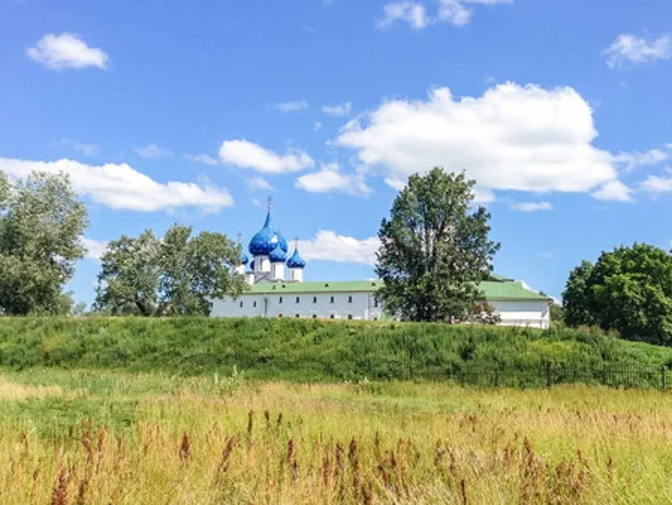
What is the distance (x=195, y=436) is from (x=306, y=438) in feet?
4.00

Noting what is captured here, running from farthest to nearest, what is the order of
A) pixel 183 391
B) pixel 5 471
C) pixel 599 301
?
pixel 599 301
pixel 183 391
pixel 5 471

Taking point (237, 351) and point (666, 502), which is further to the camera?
point (237, 351)

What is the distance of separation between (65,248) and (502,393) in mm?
38318

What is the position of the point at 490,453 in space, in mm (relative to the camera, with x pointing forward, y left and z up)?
(6387, -1501, -1958)

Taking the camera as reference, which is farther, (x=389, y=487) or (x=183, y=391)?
(x=183, y=391)

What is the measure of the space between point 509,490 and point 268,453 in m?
2.17

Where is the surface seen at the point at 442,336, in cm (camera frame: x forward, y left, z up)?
(3205, -520, -412)

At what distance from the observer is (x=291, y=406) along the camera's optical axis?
11155 mm

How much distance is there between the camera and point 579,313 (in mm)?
65003

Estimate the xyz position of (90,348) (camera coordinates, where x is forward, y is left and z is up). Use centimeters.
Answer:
(3333, 1287, -503)

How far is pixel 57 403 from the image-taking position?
32.0 ft

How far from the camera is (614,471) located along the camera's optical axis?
17.9ft

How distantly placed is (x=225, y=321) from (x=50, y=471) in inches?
1210

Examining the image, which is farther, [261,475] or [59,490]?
[261,475]

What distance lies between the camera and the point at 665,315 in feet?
185

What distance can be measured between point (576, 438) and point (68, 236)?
1845 inches

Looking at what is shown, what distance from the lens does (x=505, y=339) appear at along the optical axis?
31.4m

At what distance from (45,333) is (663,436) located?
34389 millimetres

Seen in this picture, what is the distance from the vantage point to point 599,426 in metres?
9.23

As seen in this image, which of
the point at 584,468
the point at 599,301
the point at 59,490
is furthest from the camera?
the point at 599,301

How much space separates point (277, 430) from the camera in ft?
23.9

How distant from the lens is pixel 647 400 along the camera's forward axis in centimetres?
1818
